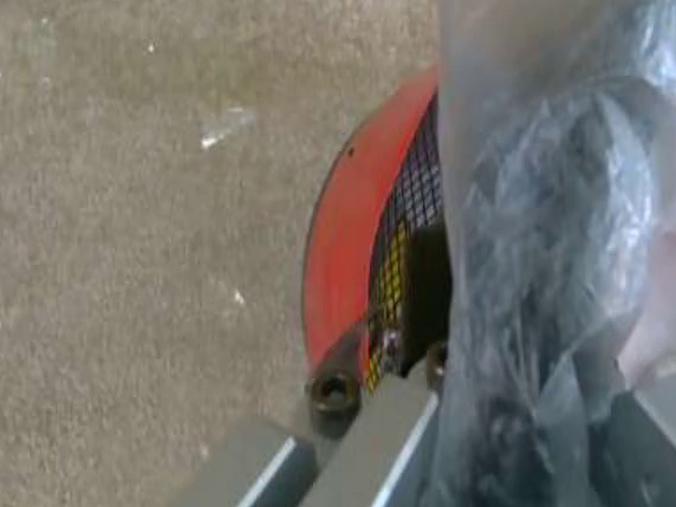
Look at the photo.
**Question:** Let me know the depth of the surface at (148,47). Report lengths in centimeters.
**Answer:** 40.9 centimetres

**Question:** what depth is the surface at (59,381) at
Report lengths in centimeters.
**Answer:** 36.1 centimetres

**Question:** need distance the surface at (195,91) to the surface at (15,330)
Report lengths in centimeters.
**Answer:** 15.0 centimetres

